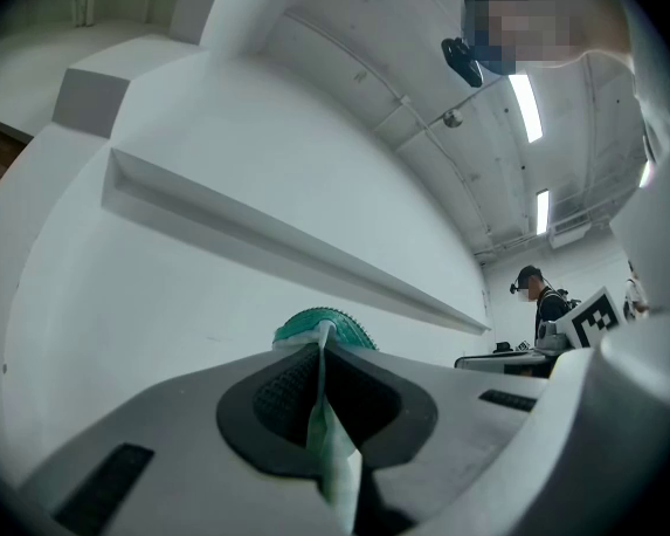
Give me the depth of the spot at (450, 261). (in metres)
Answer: 1.966 metres
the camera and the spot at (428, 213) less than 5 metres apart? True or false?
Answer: true
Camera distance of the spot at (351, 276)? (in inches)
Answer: 39.6 inches
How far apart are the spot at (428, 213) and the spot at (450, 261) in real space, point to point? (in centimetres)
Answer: 64.0 centimetres
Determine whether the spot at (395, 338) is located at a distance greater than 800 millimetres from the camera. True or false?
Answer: true
